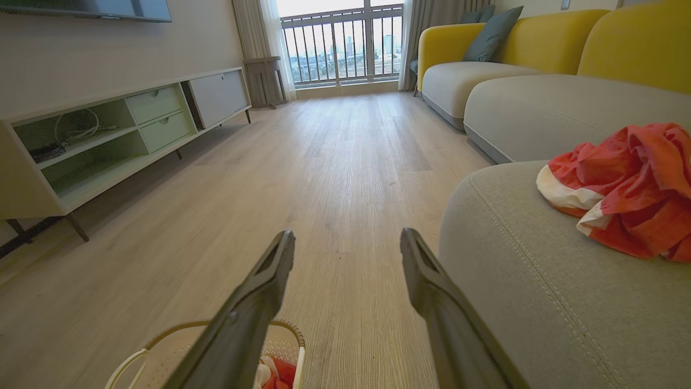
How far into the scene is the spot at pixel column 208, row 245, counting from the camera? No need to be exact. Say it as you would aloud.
nine hundred ninety-six millimetres

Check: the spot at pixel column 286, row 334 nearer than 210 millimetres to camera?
no

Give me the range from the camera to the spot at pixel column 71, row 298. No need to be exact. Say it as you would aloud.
eight hundred twenty-five millimetres

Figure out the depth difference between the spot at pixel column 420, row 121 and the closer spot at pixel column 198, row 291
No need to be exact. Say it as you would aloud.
one thousand three hundred sixty-three millimetres

